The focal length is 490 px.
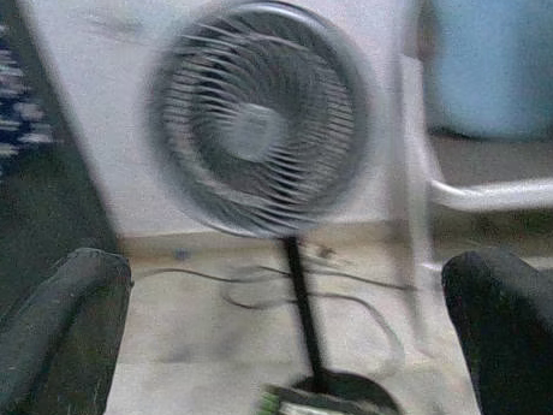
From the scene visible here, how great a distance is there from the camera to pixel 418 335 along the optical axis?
43.14 inches

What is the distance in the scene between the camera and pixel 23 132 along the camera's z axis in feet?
3.573

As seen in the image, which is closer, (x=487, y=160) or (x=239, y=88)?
(x=239, y=88)

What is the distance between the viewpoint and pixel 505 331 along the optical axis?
3.17 inches

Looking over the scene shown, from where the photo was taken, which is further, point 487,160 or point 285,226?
point 487,160

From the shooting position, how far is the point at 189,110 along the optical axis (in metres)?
0.547

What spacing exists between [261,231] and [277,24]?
0.224 metres

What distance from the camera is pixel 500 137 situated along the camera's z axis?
103.6 centimetres

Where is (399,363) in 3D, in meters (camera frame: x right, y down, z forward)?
(0.262, 0.334, 1.035)

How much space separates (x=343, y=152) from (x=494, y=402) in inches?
18.64

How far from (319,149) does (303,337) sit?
38.0 cm

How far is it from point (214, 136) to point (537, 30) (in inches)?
29.31

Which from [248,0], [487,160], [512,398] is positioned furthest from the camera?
[487,160]

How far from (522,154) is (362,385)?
54.0 centimetres

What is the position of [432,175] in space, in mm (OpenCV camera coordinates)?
(296, -60, 951)

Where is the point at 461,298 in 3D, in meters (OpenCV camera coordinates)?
(0.036, 0.018, 0.096)

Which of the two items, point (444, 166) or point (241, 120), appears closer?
point (241, 120)

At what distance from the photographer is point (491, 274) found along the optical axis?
0.282 feet

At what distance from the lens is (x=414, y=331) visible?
3.624 feet

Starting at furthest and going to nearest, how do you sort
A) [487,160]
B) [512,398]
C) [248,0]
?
1. [487,160]
2. [248,0]
3. [512,398]

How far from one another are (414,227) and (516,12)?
1.479ft

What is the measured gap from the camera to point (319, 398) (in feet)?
2.669

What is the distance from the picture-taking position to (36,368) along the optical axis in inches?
2.37
